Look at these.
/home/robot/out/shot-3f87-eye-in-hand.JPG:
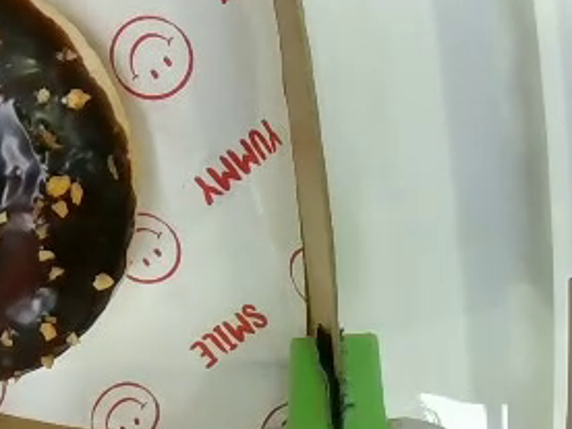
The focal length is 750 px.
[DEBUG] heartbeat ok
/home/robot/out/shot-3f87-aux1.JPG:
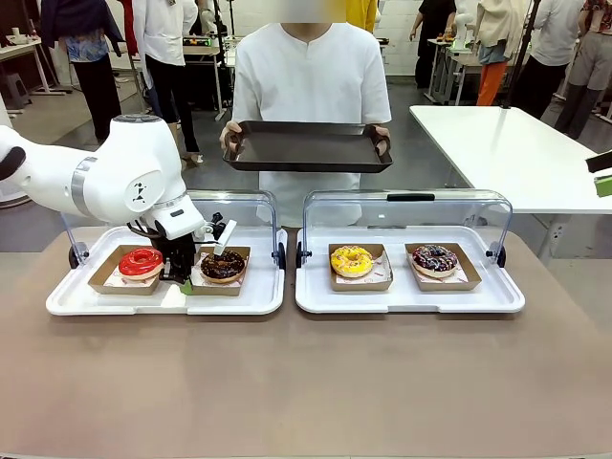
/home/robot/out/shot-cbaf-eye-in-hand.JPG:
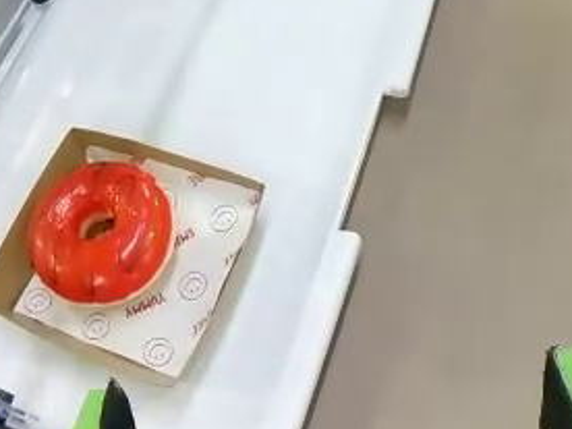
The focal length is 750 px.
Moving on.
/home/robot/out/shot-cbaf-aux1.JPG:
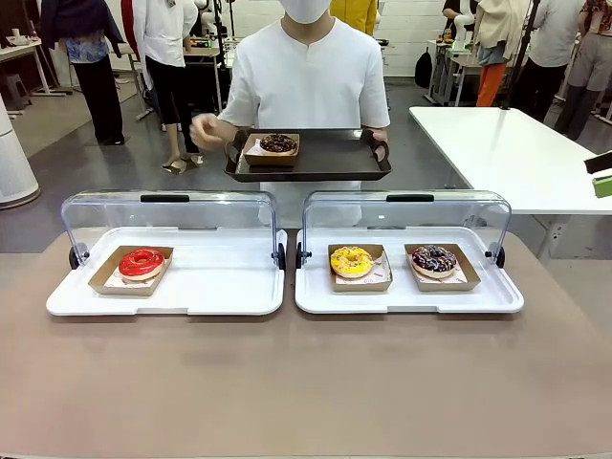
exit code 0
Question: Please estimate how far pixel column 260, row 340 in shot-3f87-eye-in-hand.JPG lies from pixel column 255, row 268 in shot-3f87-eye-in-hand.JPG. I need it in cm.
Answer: 2.0

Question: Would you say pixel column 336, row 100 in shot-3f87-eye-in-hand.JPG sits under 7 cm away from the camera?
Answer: no

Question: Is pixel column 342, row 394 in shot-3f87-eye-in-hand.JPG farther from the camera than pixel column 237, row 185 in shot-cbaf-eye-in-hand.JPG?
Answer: no

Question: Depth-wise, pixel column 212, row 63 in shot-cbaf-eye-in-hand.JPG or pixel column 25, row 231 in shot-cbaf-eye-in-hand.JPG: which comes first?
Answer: pixel column 25, row 231 in shot-cbaf-eye-in-hand.JPG

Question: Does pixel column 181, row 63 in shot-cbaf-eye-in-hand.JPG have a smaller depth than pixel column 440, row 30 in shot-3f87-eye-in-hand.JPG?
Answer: no

